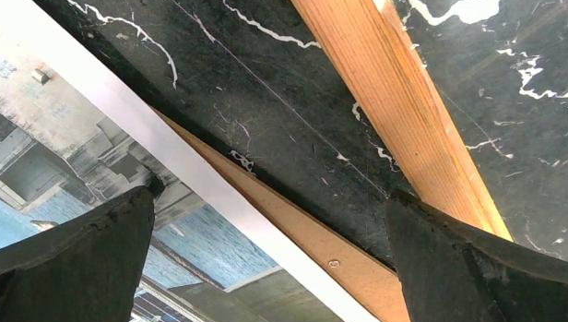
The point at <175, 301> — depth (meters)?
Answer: Approx. 0.195 m
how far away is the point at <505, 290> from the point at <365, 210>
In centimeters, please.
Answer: Approx. 8.7 cm
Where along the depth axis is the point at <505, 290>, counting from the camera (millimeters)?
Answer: Approx. 75 mm
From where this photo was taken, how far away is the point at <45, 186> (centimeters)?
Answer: Approx. 15.0 cm
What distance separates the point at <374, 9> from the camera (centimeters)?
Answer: Approx. 10.9 cm
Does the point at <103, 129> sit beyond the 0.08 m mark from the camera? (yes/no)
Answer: Yes
